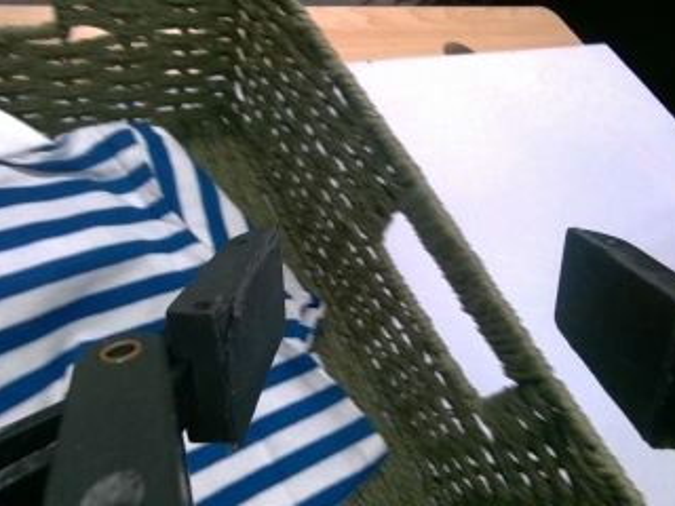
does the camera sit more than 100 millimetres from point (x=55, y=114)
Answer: Yes.
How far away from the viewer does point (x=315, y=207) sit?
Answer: Approx. 241 millimetres.
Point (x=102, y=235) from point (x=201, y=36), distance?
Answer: Approx. 124 millimetres.
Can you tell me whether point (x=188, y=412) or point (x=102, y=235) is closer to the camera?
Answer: Point (x=188, y=412).
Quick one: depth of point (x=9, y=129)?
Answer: Approx. 194 millimetres.
